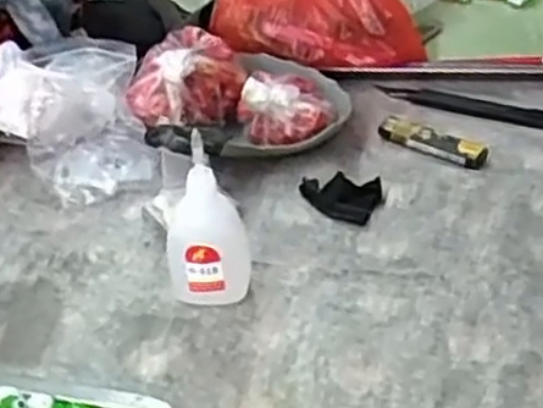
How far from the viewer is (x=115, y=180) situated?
56.8 centimetres

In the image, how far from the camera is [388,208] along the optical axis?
1.762 feet

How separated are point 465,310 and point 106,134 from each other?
269 millimetres

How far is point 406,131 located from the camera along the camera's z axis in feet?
1.953

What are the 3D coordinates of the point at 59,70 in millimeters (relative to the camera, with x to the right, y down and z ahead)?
(-139, -89, 578)

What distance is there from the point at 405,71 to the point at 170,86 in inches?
7.37

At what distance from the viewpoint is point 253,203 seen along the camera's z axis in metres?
0.551

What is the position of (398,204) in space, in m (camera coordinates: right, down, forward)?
(0.083, 0.000, 0.542)

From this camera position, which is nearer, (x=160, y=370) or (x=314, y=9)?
(x=160, y=370)

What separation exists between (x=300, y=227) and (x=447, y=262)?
0.095 meters

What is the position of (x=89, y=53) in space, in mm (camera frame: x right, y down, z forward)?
(-122, -102, 588)

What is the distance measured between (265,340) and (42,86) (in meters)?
0.241

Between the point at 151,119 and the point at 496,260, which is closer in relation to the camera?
the point at 496,260

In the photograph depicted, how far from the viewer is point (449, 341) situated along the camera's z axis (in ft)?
1.447

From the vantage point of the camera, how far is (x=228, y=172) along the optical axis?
22.76 inches

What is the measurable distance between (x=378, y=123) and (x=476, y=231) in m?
0.143

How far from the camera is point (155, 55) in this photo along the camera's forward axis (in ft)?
1.995

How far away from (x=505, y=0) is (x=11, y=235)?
0.489 meters

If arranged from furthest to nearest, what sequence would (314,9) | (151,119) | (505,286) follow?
(314,9) > (151,119) > (505,286)

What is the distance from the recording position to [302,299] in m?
0.477

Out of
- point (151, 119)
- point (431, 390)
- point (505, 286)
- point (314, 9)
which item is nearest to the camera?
point (431, 390)

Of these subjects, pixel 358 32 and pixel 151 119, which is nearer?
pixel 151 119

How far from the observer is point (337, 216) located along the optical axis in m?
0.532
